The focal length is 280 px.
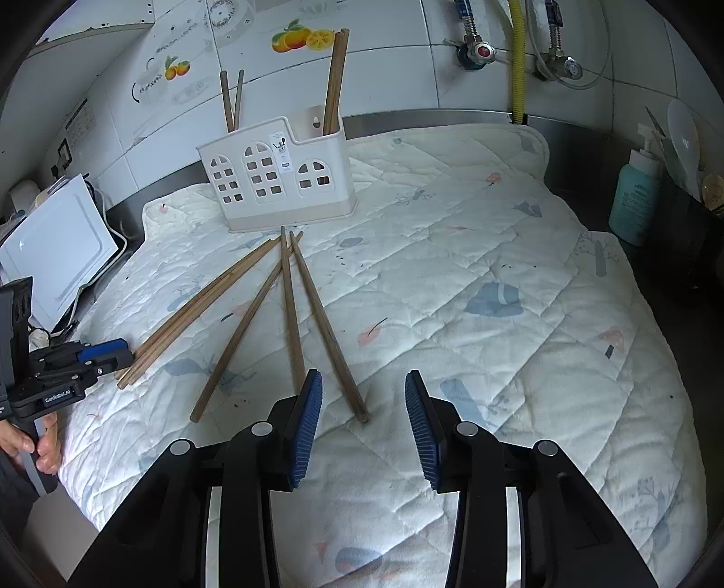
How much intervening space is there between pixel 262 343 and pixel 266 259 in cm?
12.2

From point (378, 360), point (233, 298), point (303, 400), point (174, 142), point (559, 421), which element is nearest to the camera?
point (303, 400)

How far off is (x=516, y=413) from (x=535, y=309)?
0.084 metres

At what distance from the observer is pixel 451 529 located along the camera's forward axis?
0.094m

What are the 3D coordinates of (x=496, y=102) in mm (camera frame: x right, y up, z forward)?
(203, 308, 297)

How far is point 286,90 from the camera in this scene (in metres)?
0.326

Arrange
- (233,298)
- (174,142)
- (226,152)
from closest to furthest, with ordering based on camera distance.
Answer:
(233,298), (226,152), (174,142)

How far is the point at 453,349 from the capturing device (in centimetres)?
16.9

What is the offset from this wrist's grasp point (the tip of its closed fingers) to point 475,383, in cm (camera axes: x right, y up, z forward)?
(6.5, -0.8, 1.8)

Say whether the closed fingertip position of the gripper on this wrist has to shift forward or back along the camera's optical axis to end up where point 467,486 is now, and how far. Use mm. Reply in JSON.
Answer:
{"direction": "back", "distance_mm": 75}

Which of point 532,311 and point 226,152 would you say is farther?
point 226,152

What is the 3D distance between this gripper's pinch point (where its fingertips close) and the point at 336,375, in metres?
0.046

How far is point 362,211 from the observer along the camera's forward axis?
1.107 feet

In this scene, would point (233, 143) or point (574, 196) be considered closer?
point (233, 143)

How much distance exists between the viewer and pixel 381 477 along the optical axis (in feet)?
0.396

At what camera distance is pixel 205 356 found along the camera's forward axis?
0.659ft

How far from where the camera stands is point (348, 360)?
17.8cm

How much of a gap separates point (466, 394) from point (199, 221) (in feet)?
1.704

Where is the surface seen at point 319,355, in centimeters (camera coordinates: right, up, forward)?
(-2.9, -3.2, 18.5)

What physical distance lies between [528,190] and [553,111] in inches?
6.16

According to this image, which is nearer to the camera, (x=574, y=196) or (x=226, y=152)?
(x=226, y=152)

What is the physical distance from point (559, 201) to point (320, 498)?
41.8cm

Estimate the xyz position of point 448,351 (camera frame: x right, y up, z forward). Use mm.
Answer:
(55, -27, 168)

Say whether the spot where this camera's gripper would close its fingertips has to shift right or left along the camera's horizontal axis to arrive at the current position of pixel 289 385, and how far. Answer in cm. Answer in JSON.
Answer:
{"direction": "left", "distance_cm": 4.7}

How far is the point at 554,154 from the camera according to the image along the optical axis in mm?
307

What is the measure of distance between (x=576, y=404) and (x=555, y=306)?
0.265 ft

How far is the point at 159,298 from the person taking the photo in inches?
11.11
